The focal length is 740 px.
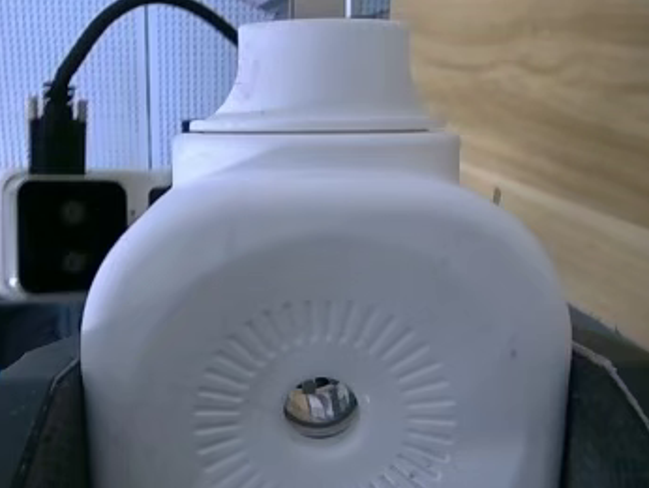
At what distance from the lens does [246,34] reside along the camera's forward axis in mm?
90

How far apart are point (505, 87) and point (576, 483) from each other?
1.372 ft

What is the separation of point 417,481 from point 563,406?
0.062 ft

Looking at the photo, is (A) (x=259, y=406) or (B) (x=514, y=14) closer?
(A) (x=259, y=406)

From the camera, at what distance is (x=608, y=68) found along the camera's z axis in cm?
37.4

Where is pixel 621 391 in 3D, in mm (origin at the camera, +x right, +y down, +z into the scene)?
(30, 15, 76)

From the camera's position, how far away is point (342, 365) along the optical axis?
0.271 feet

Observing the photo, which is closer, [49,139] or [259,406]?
[259,406]

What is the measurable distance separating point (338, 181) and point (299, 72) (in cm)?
1.5

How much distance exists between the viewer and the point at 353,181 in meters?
0.080

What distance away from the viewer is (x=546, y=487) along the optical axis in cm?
8.7

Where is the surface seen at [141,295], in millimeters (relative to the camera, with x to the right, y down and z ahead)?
(-20, 6, 78)

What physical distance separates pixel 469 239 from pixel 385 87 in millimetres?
21

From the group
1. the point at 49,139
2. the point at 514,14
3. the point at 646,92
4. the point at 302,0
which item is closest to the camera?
the point at 302,0

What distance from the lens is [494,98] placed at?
49.0cm

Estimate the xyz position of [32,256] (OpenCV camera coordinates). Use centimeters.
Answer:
(-9.9, 0.4, 24.0)

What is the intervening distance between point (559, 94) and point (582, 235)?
0.262ft

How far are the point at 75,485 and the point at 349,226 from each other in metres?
0.042

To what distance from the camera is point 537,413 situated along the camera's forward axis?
0.084m

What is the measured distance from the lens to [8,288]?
0.238 meters

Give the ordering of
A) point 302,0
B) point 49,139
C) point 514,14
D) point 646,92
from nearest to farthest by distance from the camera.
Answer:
point 302,0
point 49,139
point 646,92
point 514,14

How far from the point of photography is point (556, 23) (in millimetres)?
420
